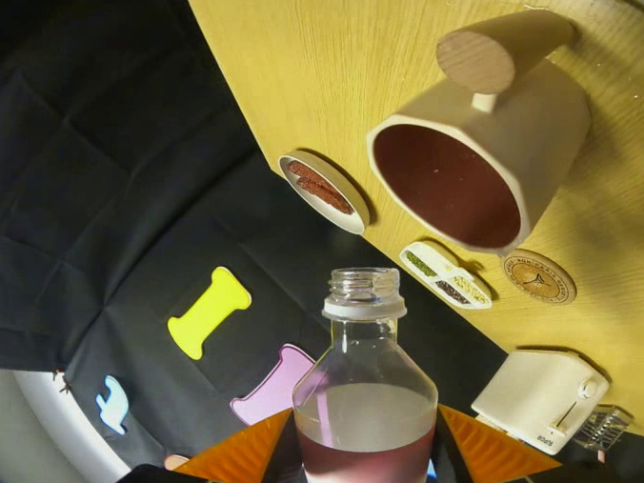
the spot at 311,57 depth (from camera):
10.3 in
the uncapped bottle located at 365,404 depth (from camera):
3.7 in
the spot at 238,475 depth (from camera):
2.8 in
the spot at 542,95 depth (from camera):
3.0 in
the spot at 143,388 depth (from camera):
31.6 in
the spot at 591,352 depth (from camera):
11.3 in
